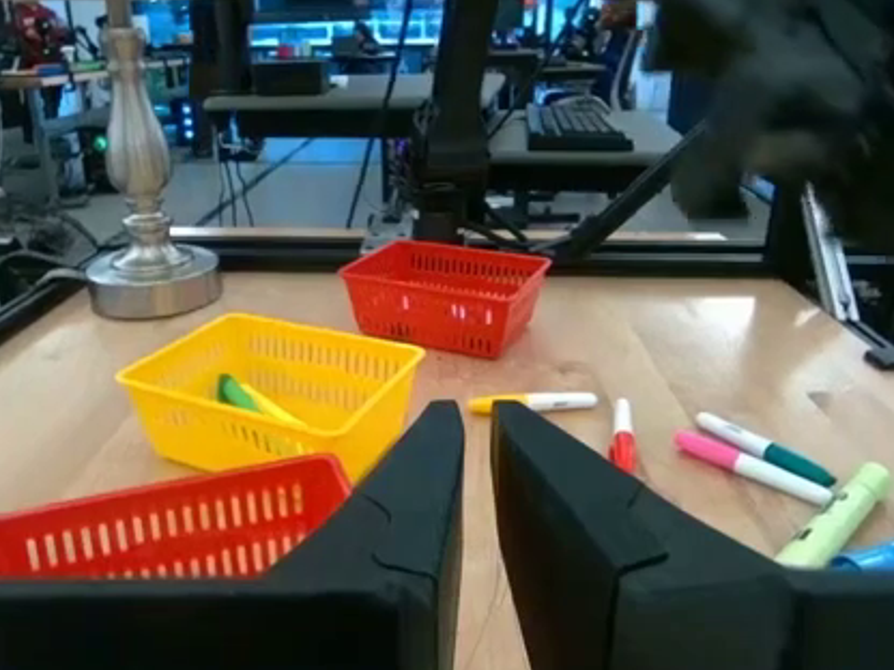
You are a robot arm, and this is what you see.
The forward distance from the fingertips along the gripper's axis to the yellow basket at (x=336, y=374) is 32 centimetres.
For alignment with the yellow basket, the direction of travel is left.
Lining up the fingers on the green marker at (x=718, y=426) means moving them 19 centimetres right and 17 centimetres down.
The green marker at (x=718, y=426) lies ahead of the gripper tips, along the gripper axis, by 29 centimetres.
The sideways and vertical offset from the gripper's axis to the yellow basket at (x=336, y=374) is 5 centimetres left and 15 centimetres down.
